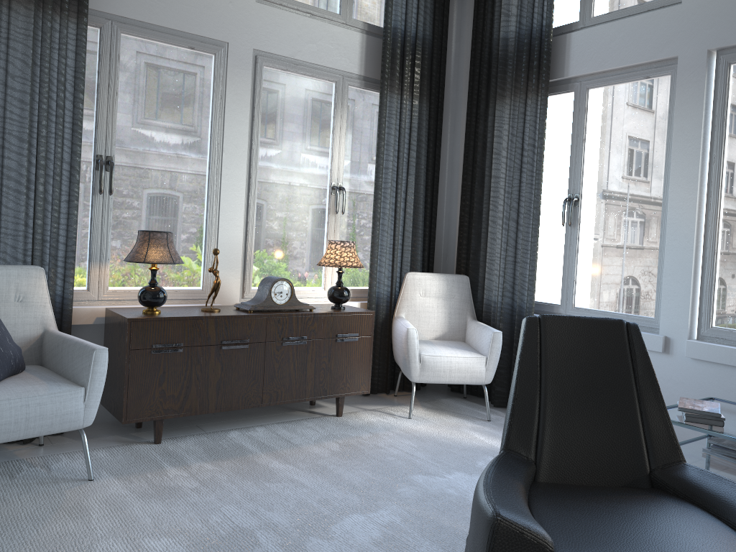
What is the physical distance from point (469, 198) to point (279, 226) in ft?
4.42

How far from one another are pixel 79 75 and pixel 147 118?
1.41ft

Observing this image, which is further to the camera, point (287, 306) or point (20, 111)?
point (287, 306)

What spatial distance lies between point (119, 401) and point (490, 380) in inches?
79.9

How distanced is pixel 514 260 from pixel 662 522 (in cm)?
252

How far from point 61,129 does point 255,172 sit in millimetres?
1082

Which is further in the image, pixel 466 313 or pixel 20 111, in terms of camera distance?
pixel 466 313

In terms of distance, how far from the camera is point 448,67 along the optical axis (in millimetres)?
4607

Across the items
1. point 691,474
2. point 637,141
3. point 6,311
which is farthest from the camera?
point 637,141

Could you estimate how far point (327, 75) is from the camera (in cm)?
399

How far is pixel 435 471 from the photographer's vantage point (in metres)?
2.85

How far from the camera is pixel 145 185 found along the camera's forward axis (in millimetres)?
3385

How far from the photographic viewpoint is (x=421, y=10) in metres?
4.25

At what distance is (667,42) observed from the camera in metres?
3.40

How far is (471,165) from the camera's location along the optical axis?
14.3ft

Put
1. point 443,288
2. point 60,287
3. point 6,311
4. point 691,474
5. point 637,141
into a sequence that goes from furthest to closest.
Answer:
point 443,288 → point 637,141 → point 60,287 → point 6,311 → point 691,474

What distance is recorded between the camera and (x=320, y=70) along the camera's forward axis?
156 inches

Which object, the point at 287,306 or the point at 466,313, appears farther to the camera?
the point at 466,313

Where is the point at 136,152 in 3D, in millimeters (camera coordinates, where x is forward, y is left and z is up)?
(3349, 1215, 514)

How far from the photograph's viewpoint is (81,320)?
10.3 ft

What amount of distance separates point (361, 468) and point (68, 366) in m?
1.32

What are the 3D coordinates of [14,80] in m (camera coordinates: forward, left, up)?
(2.86, 1.59, 0.76)

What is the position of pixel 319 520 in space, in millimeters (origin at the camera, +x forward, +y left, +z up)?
(2295, 175, -971)
